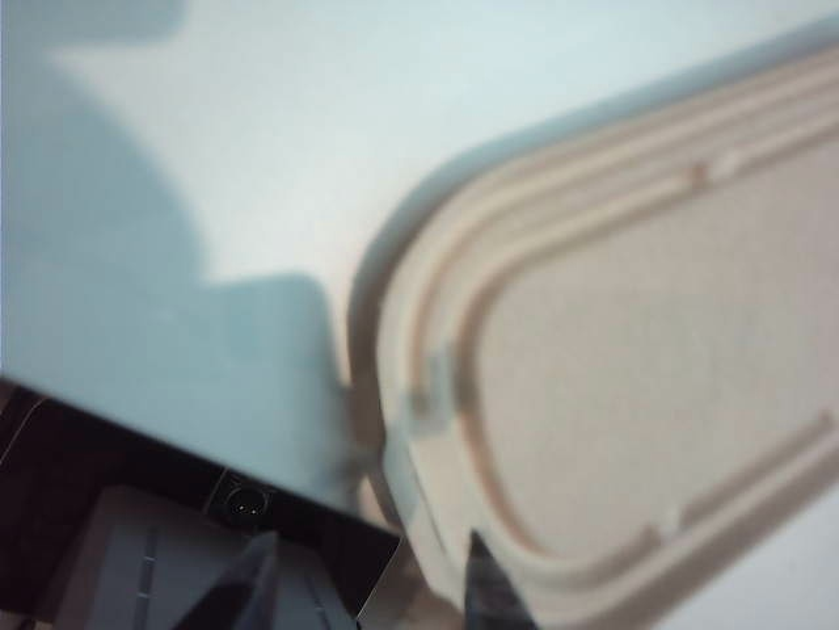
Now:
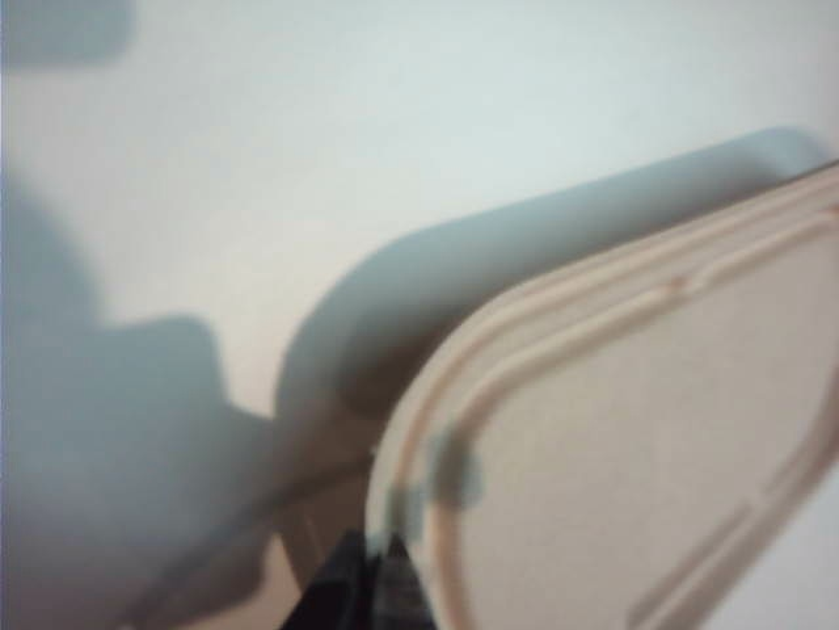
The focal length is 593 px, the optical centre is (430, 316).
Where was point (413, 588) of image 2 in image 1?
on the gripper
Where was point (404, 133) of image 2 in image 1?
[558, 23]
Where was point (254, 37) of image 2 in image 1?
out of view
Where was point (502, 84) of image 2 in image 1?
out of view
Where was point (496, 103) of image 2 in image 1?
out of view
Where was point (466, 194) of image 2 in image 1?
[608, 86]
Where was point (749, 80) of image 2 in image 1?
out of view
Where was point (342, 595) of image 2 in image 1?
on the gripper
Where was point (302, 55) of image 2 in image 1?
out of view
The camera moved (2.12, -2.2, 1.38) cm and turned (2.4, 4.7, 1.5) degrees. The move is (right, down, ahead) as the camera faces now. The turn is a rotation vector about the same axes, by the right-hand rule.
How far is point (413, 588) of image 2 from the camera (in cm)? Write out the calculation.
Match in image 1: it moves with the camera, so can't triangulate
Depth ≈ 8.3 cm
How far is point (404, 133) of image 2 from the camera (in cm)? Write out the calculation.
Match in image 1: (558, 23)
Lens distortion: small
With the camera's turn undone = (558, 23) rotated by (-2.4, -4.7, -1.5) degrees = (499, 54)
Shift in x = 499 - 404 = 95 px
Pixels from centre = 499 - 430 = 69 px
Depth = (focal length × move right - pixels from centre × move ahead) / shift = (593 × 2.12 - 69 × 1.38) / 95 = (1257.16 - 95.22) / 95 = 1161.94 / 95 = 12.2 cm
